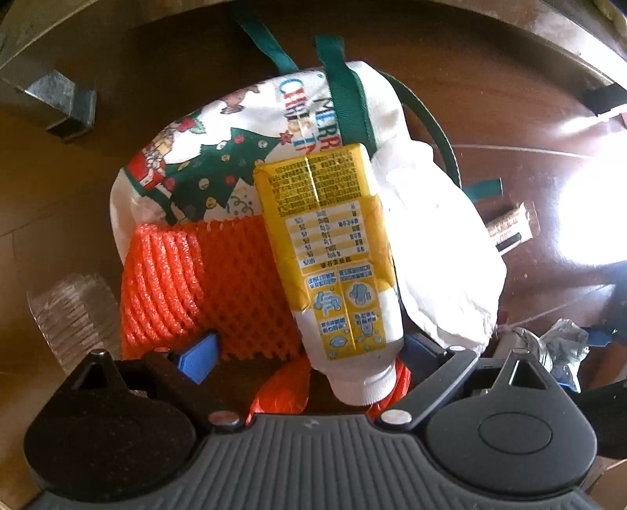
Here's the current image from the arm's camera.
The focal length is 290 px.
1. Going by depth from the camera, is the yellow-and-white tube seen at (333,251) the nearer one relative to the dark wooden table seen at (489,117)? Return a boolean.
true
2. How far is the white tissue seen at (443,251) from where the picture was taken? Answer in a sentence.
Seen from the camera, the white tissue seen at (443,251) lies at a depth of 13.7 cm.
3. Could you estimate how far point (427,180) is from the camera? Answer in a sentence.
From where the picture was taken, point (427,180) is about 13.9 cm away.
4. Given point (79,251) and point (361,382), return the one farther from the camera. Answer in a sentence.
Of point (79,251) and point (361,382), the more remote from the camera is point (79,251).
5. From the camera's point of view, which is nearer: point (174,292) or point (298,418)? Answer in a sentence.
Of point (174,292) and point (298,418), nearest the camera position is point (298,418).
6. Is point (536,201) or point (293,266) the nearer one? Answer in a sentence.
Looking at point (536,201) and point (293,266), the camera sits closer to point (293,266).
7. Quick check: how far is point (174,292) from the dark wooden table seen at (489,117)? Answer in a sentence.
Measured in 3D, the distance from point (174,292) to the dark wooden table seen at (489,117) is 24.6 cm.
